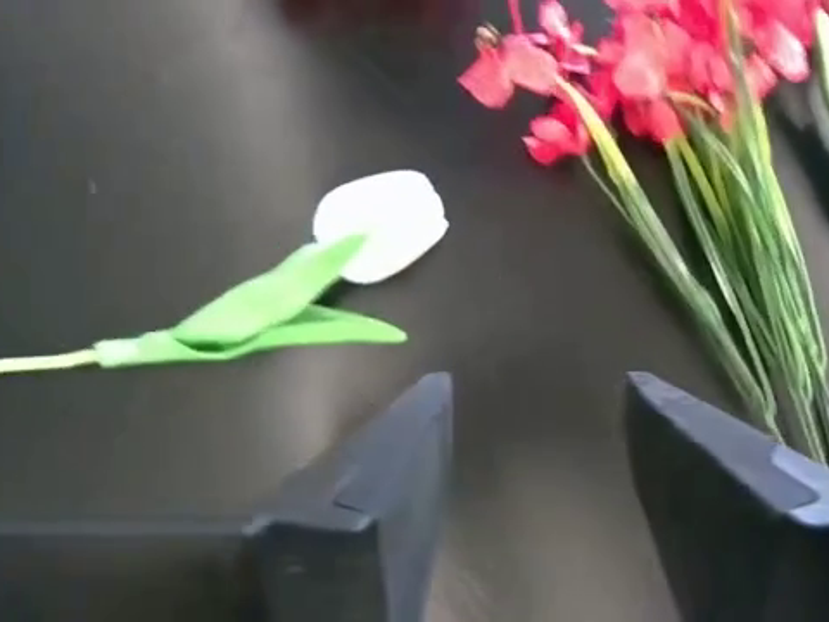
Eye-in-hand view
> Width of the leaf located at (268, 299) please. (Unit: mm)
17 millimetres.
> Give the depth of the leaf located at (268, 299) relative to the camera.
A. 108 millimetres
B. 326 millimetres
C. 188 millimetres
D. 565 millimetres
C
